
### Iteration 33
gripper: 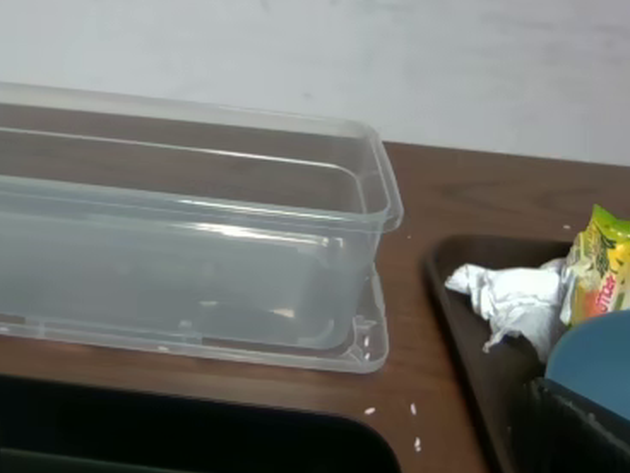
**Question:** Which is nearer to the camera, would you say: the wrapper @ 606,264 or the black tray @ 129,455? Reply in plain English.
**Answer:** Between the black tray @ 129,455 and the wrapper @ 606,264, the nearer to the camera turns out to be the black tray.


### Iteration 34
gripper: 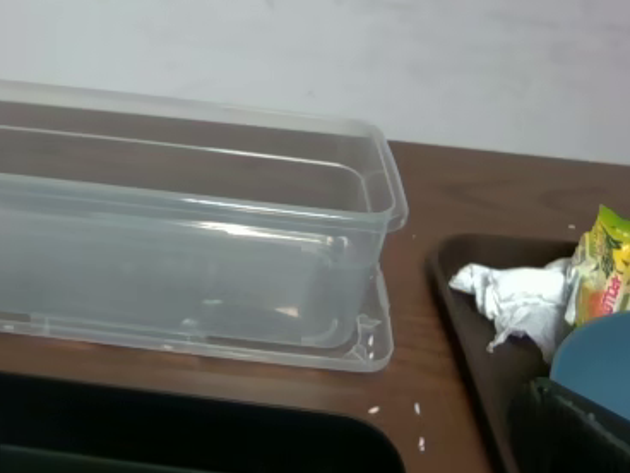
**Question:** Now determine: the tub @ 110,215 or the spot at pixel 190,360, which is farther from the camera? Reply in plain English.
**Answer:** Of the tub @ 110,215 and the spot at pixel 190,360, the more distant from the viewpoint is the spot at pixel 190,360.

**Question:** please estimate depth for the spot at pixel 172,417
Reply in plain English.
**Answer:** Along the camera's viewing axis, the spot at pixel 172,417 is 24.5 centimeters out.


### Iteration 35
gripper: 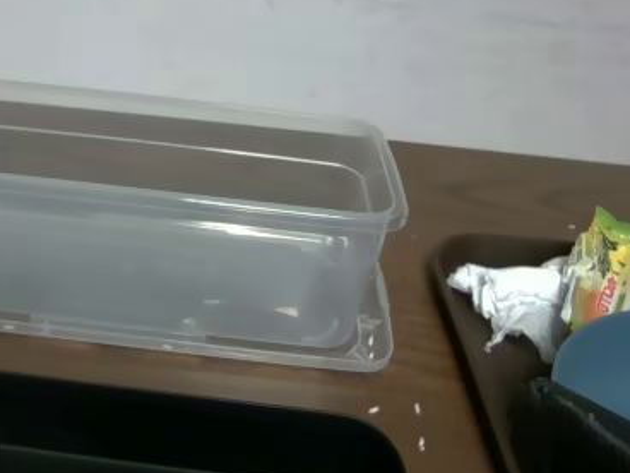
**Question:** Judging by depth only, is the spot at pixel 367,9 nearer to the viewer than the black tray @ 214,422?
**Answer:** no

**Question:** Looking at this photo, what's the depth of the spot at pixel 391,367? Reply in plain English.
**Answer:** The camera's distance to the spot at pixel 391,367 comes out to 34.0 centimeters.

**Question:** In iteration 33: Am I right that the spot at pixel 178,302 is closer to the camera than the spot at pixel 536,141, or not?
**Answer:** yes

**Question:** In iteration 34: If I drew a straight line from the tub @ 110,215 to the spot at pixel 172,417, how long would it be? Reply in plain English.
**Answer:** The segment joining the tub @ 110,215 and the spot at pixel 172,417 has a length of 10.5 centimeters.

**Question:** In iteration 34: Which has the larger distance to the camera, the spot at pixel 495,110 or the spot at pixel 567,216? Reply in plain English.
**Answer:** As for the spot at pixel 495,110 and the spot at pixel 567,216, the farther away is the spot at pixel 495,110.

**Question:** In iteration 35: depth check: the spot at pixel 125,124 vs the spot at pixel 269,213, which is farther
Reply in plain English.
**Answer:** Out of the spot at pixel 125,124 and the spot at pixel 269,213, the one further from the camera is the spot at pixel 125,124.

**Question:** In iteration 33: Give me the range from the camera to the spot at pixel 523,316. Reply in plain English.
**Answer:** The camera's distance to the spot at pixel 523,316 comes out to 35.6 centimeters.

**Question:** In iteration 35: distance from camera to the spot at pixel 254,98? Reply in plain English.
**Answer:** The spot at pixel 254,98 sits 59.7 centimeters from the camera.

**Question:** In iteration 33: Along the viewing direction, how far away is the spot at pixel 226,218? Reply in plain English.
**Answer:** The z-distance from the camera to the spot at pixel 226,218 is 27.6 centimeters.

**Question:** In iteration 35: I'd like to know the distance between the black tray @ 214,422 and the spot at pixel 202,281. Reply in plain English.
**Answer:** The actual distance between the black tray @ 214,422 and the spot at pixel 202,281 is close to 8.5 centimeters.

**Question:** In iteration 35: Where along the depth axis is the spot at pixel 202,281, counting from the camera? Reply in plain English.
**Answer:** The distance between the lens and the spot at pixel 202,281 is 30.8 centimeters.

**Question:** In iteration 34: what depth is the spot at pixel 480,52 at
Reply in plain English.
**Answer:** From the lens, the spot at pixel 480,52 is about 58.4 centimeters away.

